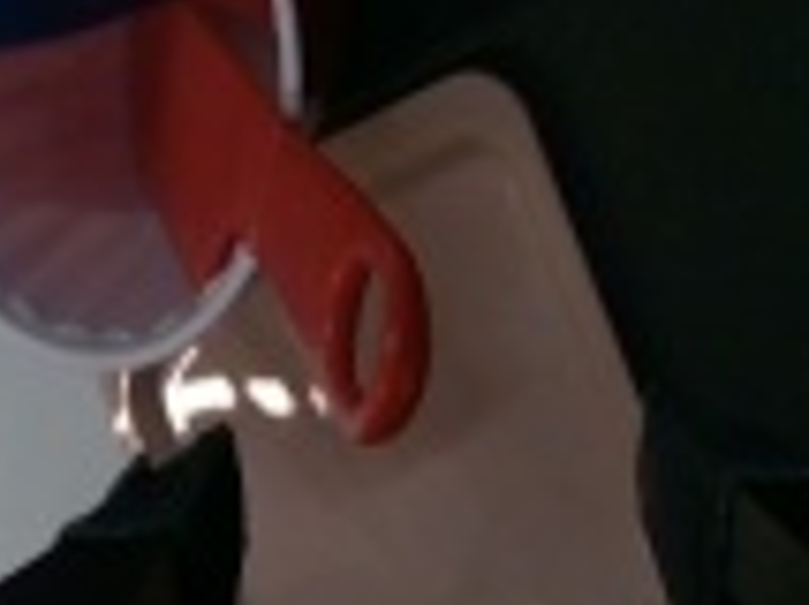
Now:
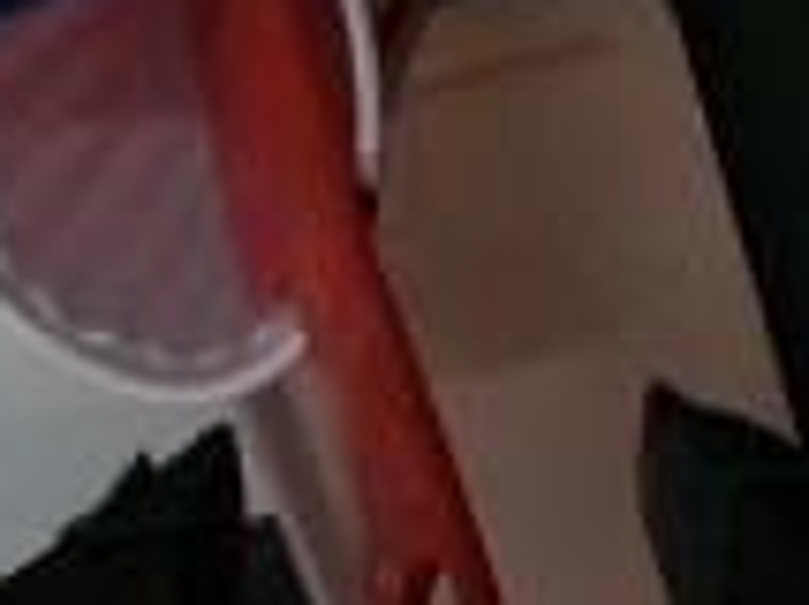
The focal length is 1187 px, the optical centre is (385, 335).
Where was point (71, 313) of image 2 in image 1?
[44, 314]
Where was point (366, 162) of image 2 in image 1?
[288, 95]
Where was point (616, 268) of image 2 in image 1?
[500, 348]
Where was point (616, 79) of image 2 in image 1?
[484, 178]
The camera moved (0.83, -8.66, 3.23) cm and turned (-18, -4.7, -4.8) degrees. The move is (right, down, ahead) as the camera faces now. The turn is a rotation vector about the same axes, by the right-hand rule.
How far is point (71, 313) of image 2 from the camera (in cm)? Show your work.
In image 1: (44, 314)
Lens distortion: small
With the camera's turn undone = (44, 314) rotated by (18, 4.7, 4.8) degrees = (150, -96)
Shift in y = -96 − 313 = -409 px
Pixels from centre = -96 − 335 = -431 px
Depth = (focal length × move down − pixels from centre × move ahead) / shift = (1187 × (-8.66) − (-431) × 3.23) / (-409) = (-10279.42 − (-1392.13)) / (-409) = -8887.29 / (-409) = 21.7 cm
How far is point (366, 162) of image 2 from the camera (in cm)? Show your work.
In image 1: (288, 95)
Lens distortion: small, but non-square pixels can throw off triangulation
Estimated depth ≈ 17.8 cm
